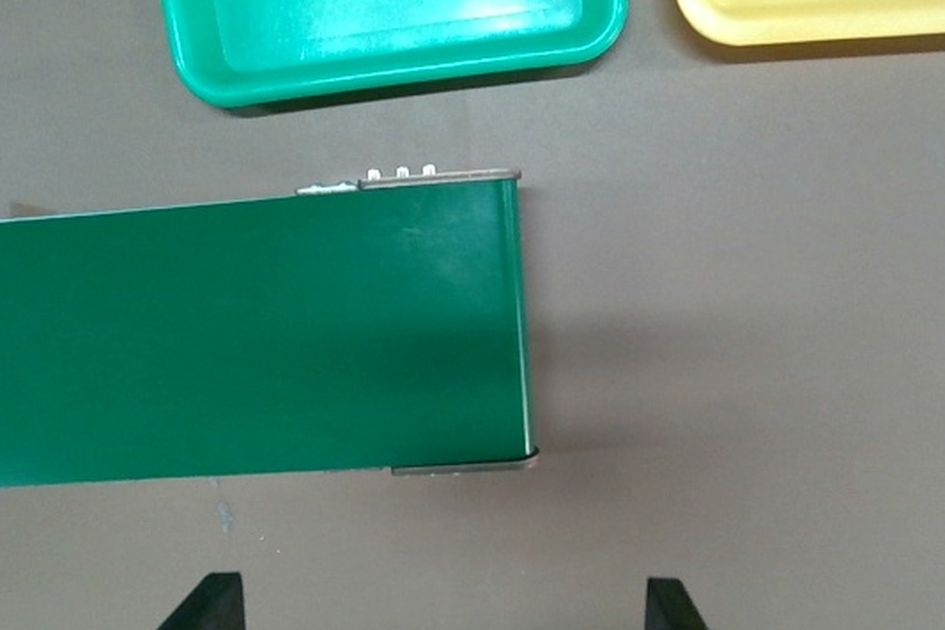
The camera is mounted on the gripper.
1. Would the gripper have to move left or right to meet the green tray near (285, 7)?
left
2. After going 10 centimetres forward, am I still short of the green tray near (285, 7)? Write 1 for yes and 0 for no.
1
